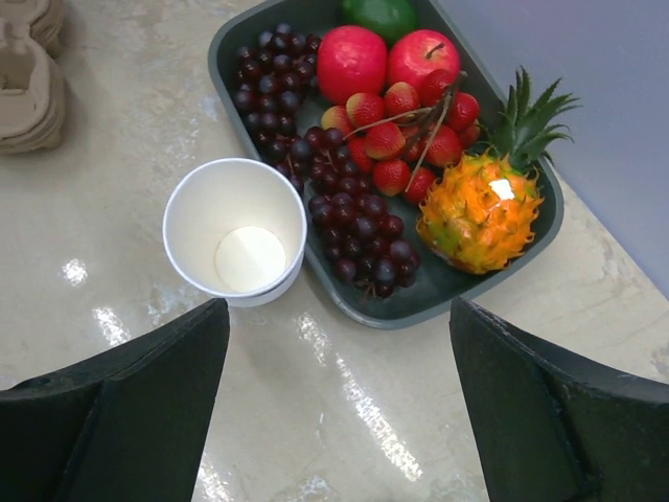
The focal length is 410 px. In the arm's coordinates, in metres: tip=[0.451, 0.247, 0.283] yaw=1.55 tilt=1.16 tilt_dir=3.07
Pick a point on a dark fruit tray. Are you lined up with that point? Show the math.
Dark fruit tray: at (433, 276)
Spot straight below the gripper: (308, 349)
Error right in the picture ≈ 0.127 m
Error up in the picture ≈ 0.076 m
Picture right, in the arm's axes = (cos(yaw), sin(yaw)) = (cos(1.55), sin(1.55)) = (0.021, 1.000)
Picture up, in the arm's axes = (-sin(yaw), cos(yaw)) = (-1.000, 0.021)
Move = error right * picture right + error up * picture up = 0.127 * (0.021, 1.000) + 0.076 * (-1.000, 0.021) = (-0.073, 0.129) m
Goal = tip + move = (0.451, 0.247) + (-0.073, 0.129) = (0.378, 0.376) m
Length of the move = sqrt((-0.073)^2 + 0.129^2) = 0.148 m
Lined up (within 0.02 m)? 0.148 >= 0.02, so no
